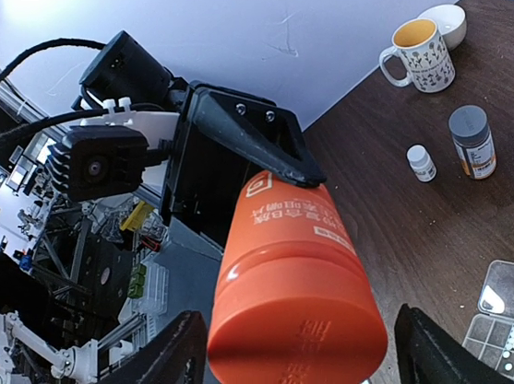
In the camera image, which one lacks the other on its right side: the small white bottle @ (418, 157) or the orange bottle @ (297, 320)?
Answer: the small white bottle
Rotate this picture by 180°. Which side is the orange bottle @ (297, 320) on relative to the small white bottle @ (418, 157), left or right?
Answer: right
